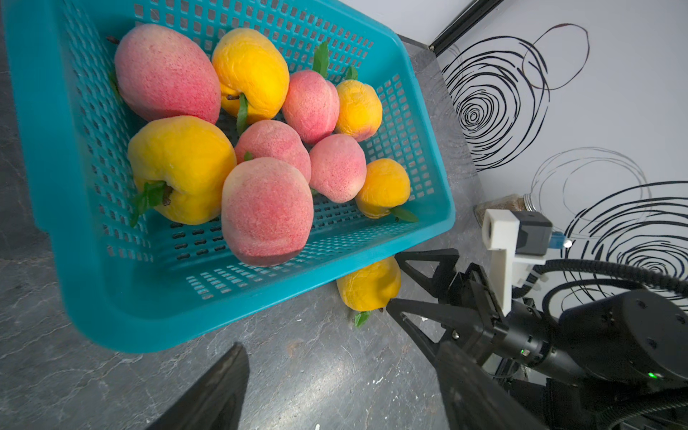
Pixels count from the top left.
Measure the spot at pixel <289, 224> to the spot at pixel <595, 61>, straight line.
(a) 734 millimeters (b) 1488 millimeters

(a) 734 millimeters

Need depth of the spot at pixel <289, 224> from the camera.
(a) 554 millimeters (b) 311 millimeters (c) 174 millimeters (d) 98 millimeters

(c) 174 millimeters

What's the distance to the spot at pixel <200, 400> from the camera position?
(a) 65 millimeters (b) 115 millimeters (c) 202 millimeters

(a) 65 millimeters

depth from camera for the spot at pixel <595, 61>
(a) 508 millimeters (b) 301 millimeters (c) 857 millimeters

(a) 508 millimeters

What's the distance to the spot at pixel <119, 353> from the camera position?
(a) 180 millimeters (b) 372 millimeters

(a) 180 millimeters

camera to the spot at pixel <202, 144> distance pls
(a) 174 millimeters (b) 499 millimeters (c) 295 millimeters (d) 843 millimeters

(a) 174 millimeters

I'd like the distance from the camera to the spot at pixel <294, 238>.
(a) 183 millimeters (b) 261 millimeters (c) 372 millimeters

(a) 183 millimeters

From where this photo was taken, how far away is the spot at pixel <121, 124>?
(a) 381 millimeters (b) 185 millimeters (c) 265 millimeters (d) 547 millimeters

(b) 185 millimeters

